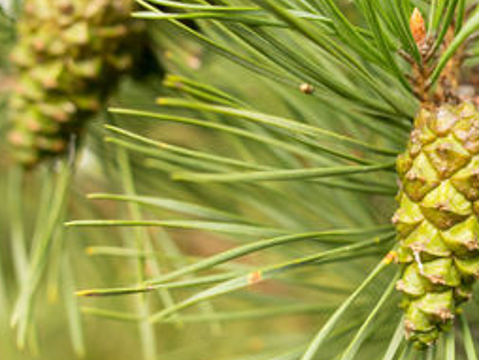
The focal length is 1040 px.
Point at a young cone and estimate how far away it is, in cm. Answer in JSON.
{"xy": [453, 200], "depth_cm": 17.2}
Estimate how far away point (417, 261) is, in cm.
17.3
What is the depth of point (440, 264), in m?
0.174
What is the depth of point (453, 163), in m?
0.173
